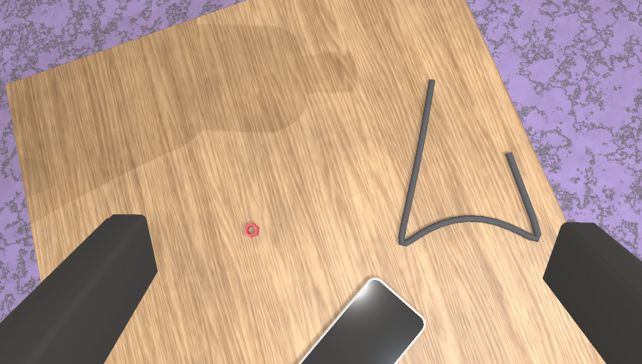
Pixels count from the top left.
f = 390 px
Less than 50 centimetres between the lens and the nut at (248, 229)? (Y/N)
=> Y.
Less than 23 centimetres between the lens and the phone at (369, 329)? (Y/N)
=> N.
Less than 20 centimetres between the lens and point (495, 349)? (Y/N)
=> N.
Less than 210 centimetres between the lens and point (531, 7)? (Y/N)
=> Y.
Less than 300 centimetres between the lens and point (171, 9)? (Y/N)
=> Y.
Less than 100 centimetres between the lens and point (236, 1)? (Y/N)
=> N.
